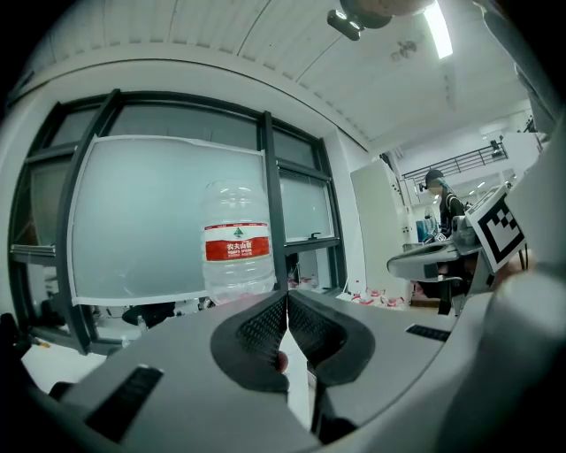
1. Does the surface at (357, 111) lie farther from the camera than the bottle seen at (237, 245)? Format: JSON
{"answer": true}
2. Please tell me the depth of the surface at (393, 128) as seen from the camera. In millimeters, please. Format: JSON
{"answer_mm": 1761}
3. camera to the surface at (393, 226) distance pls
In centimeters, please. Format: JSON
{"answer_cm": 109}
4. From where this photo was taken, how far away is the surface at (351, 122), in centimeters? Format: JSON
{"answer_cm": 176}
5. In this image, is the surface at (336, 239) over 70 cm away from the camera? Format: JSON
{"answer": true}
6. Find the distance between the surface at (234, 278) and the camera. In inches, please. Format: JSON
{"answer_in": 13}
